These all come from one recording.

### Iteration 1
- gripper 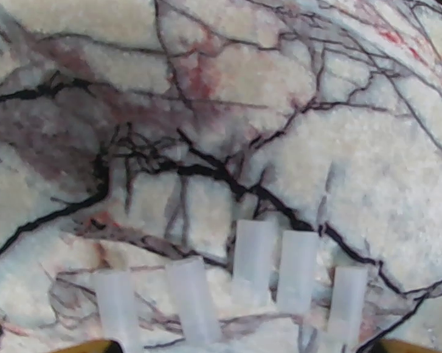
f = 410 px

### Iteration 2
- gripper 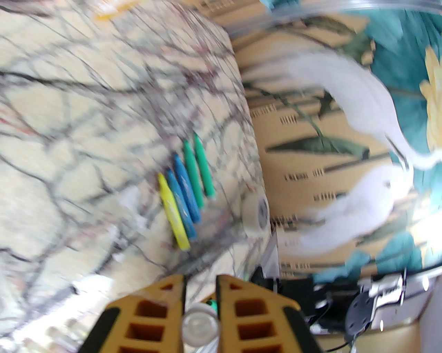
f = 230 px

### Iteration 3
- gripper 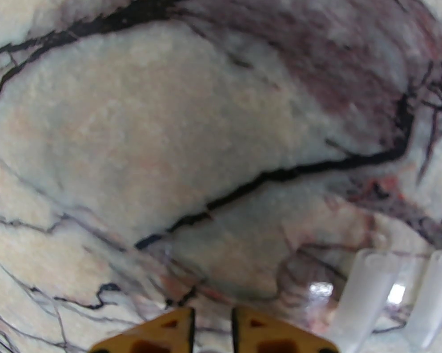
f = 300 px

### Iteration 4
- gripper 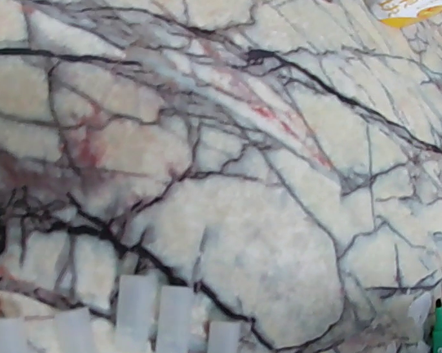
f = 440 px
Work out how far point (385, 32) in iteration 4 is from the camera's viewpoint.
Roughly 357 millimetres.
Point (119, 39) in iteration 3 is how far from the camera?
Roughly 75 millimetres.
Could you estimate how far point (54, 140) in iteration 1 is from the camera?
Roughly 156 millimetres.
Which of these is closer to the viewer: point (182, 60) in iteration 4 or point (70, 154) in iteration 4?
Point (70, 154) in iteration 4.
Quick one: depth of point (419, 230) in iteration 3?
Roughly 75 millimetres.
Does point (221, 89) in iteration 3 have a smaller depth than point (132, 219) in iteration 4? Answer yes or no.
Yes.
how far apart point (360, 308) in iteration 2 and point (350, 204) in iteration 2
Roughly 562 millimetres.
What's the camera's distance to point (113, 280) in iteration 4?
Roughly 192 millimetres.
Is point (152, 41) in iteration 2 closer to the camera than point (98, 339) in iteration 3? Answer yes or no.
No.
